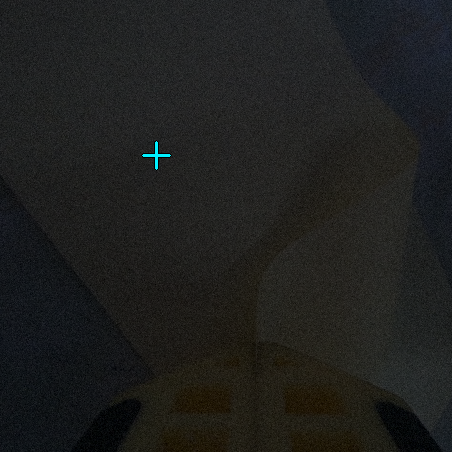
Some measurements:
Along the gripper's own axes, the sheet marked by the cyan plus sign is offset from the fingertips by 2 centimetres left, 4 centimetres up and 1 centimetre forward.
